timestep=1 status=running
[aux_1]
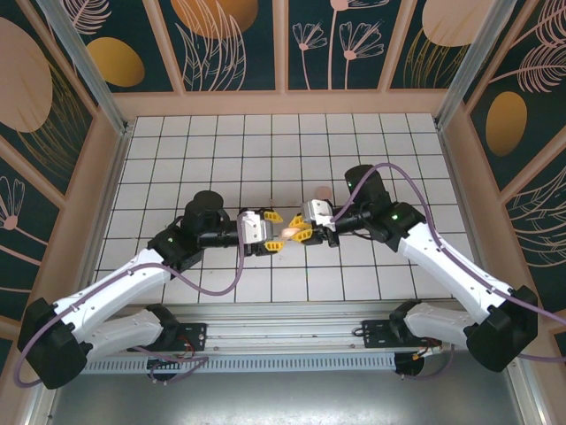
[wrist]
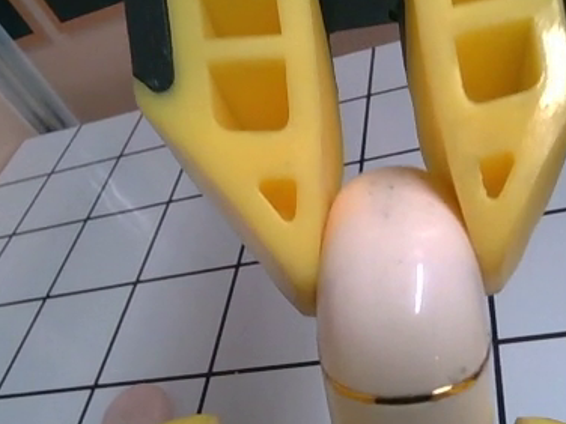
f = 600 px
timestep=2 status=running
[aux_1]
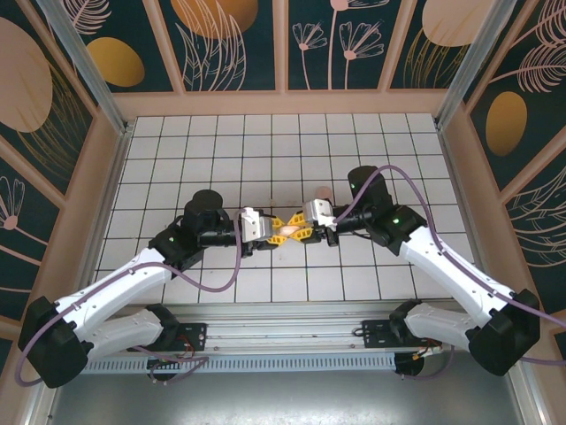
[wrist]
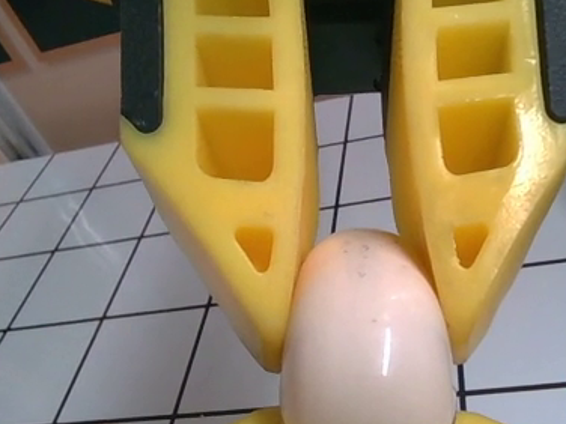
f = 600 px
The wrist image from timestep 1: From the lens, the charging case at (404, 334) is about seven centimetres away.
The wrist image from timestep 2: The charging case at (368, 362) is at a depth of seven centimetres.
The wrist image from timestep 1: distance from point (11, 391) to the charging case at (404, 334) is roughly fifty-one centimetres
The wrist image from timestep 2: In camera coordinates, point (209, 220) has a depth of eight centimetres.
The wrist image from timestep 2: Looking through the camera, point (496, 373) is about thirty-six centimetres away.
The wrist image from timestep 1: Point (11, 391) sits fifty centimetres from the camera.
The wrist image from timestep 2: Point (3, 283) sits sixty-two centimetres from the camera.
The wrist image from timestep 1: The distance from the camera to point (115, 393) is forty-five centimetres.
